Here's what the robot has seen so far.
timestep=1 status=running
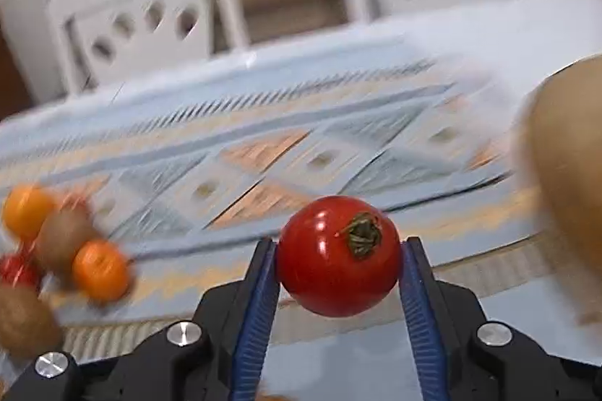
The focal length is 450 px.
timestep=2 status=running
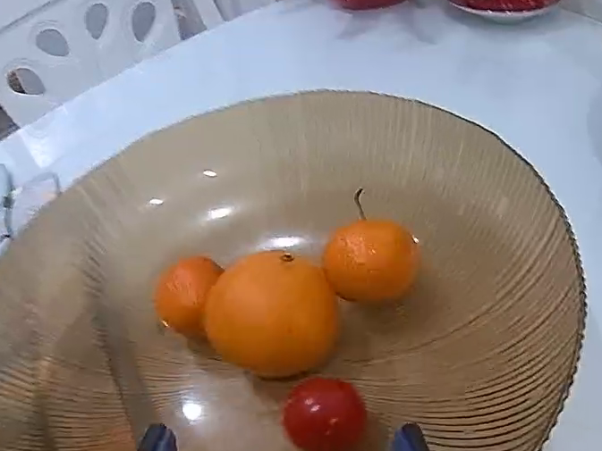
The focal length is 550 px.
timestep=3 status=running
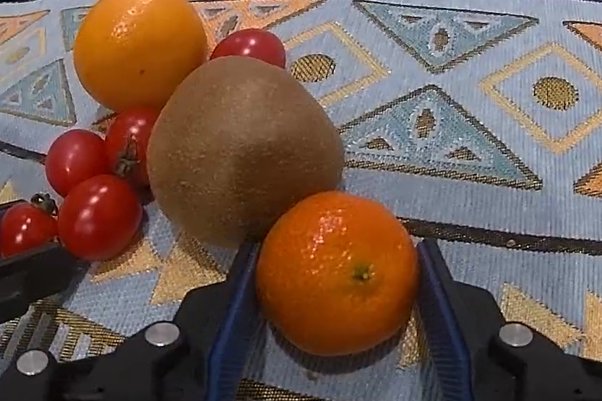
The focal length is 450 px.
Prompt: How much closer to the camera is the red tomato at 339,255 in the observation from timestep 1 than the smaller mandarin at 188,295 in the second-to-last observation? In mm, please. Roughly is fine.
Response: 156 mm

